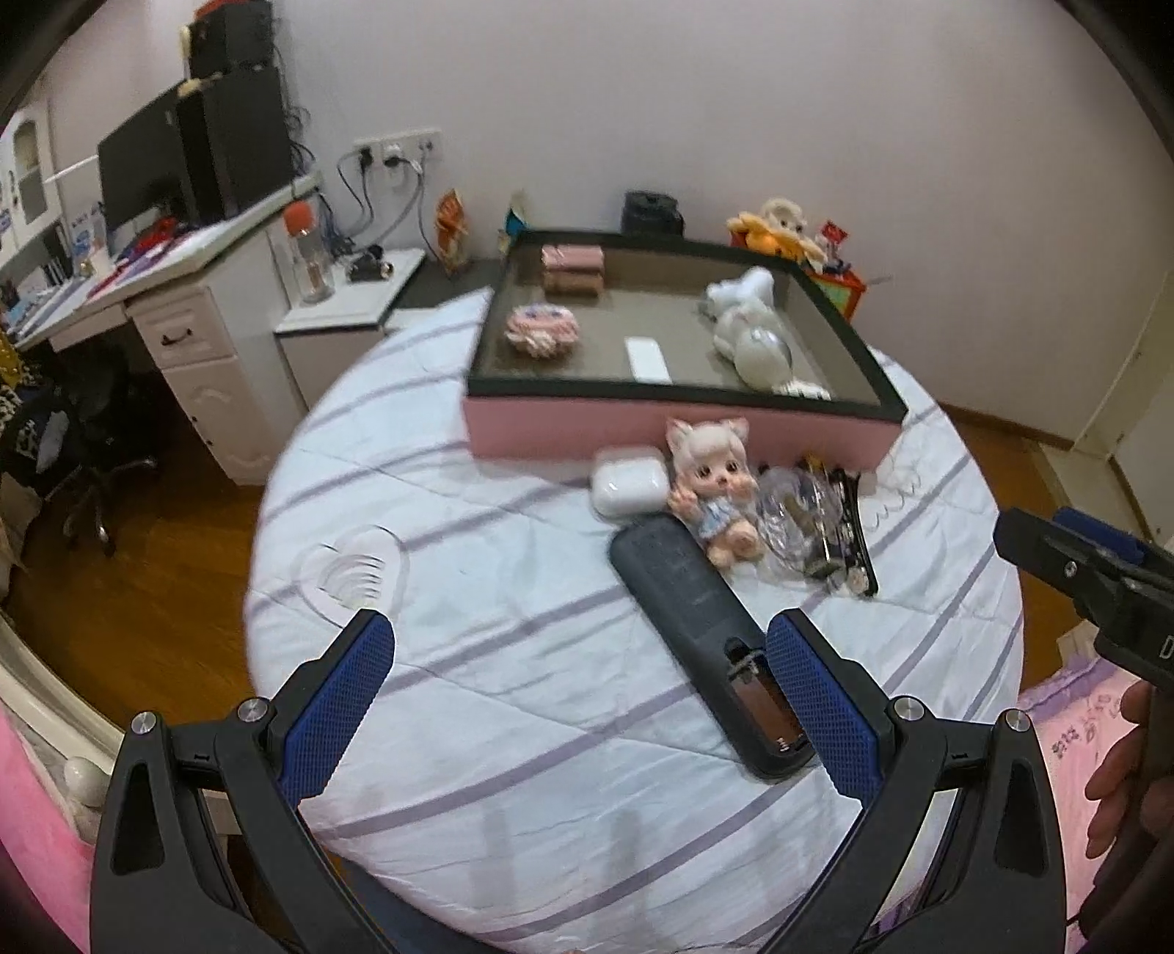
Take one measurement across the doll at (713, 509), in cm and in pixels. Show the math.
Actual span ~ 7.7 cm
Endpoints: (706, 423), (719, 569)
Span in the image = sqrt((719 - 706)**2 + (569 - 423)**2) = 147 px
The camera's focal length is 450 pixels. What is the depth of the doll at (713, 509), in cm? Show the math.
Depth = focal length * actual span / span in the image = 450 * 7.7 / 147 = 23.6 cm
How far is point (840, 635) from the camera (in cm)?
20.2
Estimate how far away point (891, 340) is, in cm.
124.7
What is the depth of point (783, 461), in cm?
26.9
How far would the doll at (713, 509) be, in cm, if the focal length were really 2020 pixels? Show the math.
Depth = focal length * actual span / span in the image = 2020 * 7.7 / 147 = 105.8 cm
